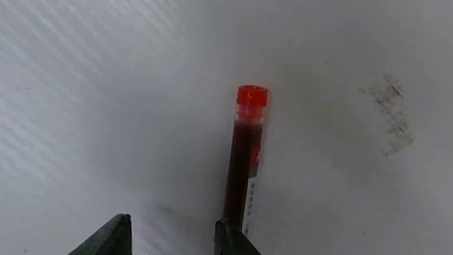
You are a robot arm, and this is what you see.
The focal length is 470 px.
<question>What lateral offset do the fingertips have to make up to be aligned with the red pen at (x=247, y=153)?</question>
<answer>Around 2.4 centimetres right.</answer>
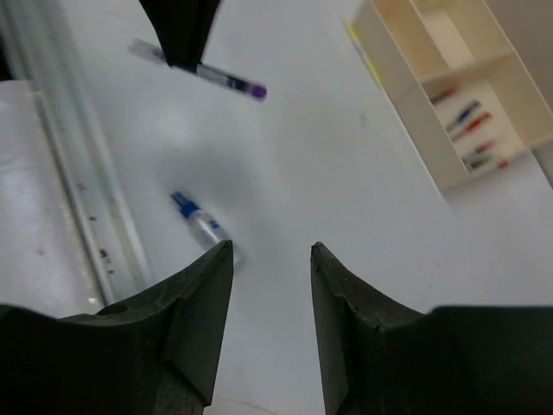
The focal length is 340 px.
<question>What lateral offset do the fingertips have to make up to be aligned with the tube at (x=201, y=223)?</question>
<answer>Around 10.2 centimetres left.</answer>
